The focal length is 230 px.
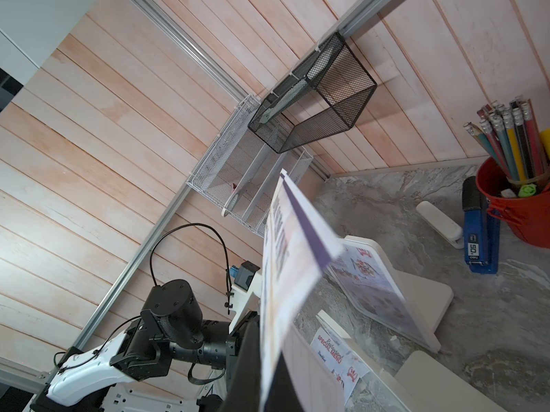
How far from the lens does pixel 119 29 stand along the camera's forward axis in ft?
2.236

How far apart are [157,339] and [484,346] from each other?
1.534 ft

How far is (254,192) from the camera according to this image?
0.800m

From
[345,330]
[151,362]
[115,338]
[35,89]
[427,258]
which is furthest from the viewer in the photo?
[35,89]

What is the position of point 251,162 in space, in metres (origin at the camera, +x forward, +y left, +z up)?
(0.771, 0.082, 0.136)

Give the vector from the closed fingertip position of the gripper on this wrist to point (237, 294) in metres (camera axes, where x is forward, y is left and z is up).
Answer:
(0.242, 0.052, -0.072)

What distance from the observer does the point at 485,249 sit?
0.386 metres

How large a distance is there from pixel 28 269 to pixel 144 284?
0.309 m

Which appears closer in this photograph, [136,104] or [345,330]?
[345,330]

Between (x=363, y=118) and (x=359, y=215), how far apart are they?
0.256 m

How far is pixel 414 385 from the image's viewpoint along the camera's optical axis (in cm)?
38.3

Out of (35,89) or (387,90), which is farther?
(35,89)

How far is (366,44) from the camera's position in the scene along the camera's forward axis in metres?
0.475

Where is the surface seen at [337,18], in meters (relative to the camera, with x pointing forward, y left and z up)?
(0.461, -0.122, 0.349)

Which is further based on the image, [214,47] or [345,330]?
[214,47]

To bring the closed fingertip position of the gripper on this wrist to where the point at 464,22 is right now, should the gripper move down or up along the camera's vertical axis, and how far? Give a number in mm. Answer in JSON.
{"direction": "up", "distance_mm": 313}

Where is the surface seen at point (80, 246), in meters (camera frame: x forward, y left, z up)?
(0.669, 0.595, -0.115)

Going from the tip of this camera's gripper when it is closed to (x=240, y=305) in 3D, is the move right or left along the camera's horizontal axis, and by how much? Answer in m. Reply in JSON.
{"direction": "left", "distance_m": 0.045}

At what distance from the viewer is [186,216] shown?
0.790m

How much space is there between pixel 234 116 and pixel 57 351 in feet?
2.791

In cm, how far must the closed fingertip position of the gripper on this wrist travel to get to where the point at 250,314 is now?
26.1

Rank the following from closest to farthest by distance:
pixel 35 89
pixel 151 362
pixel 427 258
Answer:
pixel 151 362 → pixel 427 258 → pixel 35 89

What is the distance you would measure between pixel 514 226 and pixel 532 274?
66 millimetres

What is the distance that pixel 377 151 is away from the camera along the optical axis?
71.4 centimetres

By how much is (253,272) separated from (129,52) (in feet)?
2.575

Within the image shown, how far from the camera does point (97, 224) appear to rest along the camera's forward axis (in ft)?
2.248

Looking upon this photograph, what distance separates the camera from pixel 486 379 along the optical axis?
33.1 cm
